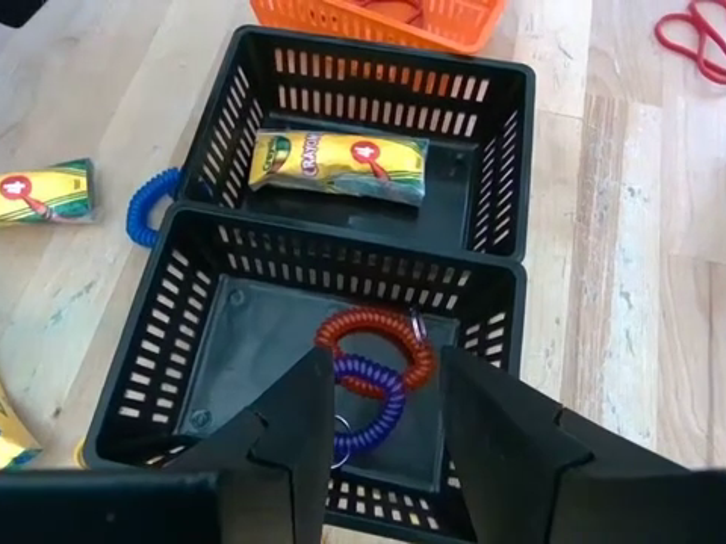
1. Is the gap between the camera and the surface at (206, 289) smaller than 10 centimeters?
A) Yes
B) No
B) No
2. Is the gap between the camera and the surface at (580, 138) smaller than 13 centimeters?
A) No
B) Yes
A) No
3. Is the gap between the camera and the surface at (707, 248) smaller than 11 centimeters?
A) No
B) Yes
A) No
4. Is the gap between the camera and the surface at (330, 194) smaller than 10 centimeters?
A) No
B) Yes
A) No
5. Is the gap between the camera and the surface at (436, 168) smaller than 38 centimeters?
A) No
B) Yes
B) Yes
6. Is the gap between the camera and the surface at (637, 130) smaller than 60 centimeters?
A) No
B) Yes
B) Yes
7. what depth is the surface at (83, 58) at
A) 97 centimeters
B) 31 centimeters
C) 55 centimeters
B) 31 centimeters
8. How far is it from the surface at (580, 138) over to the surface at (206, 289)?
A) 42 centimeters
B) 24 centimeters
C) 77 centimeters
B) 24 centimeters
